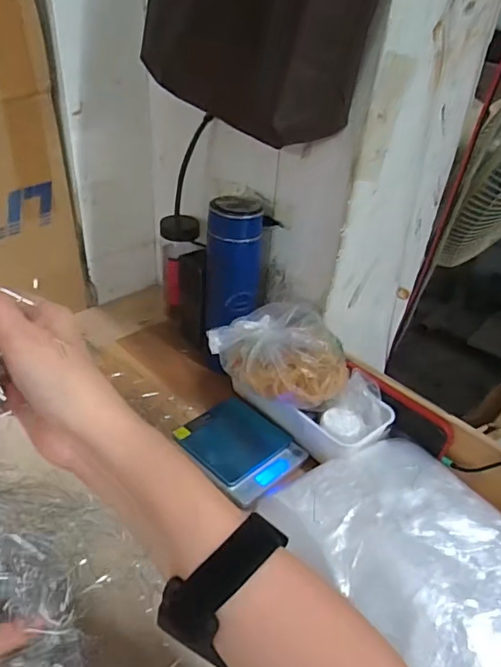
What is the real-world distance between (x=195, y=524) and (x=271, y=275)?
451 mm

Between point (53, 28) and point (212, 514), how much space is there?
0.578 m

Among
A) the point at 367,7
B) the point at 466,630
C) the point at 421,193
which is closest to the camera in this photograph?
the point at 466,630

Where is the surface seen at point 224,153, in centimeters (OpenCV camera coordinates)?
(-3.2, -22.1, 64.4)

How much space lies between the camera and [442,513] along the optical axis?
45.4 cm

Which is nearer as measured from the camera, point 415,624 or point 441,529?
point 415,624

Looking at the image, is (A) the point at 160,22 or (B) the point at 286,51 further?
(A) the point at 160,22

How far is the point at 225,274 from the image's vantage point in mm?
610

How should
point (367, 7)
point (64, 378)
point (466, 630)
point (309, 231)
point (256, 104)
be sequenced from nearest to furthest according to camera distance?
point (64, 378) → point (466, 630) → point (367, 7) → point (256, 104) → point (309, 231)

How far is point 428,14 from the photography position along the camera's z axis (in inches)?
18.89

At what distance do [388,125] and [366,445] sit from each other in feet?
1.069

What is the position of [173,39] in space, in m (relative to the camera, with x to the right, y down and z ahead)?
(-0.075, -0.285, 0.518)

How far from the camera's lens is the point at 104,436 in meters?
0.250

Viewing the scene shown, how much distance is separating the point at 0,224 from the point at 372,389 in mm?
482

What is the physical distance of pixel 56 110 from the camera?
2.061 feet

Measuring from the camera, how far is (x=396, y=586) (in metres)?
0.399

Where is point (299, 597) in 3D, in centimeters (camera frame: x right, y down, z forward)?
(2.5, 13.4, 24.7)

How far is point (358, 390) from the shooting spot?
54.5 cm

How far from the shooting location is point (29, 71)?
1.881 feet

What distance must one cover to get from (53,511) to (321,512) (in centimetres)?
23.5

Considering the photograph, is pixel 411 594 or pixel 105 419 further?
pixel 411 594

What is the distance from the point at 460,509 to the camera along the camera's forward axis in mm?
462

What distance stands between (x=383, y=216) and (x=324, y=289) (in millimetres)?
108
